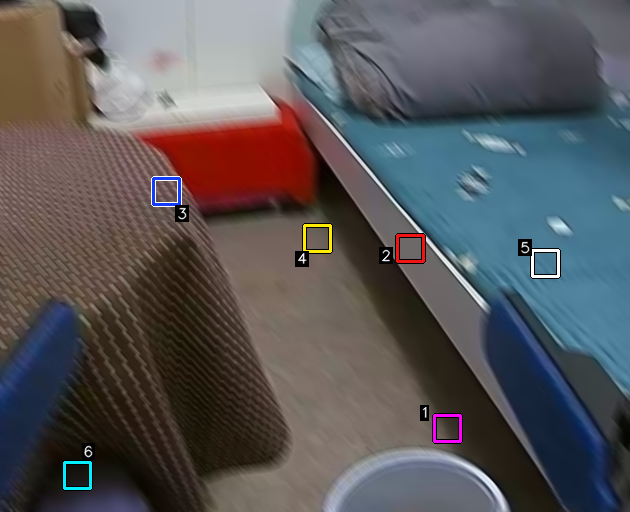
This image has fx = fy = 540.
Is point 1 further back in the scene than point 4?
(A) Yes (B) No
(B)
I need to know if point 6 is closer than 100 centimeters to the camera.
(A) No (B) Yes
(B)
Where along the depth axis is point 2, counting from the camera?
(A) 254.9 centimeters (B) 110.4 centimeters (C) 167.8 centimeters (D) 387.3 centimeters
(B)
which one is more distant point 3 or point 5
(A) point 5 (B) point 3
(A)
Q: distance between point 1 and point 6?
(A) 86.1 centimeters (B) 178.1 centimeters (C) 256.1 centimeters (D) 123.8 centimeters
(A)
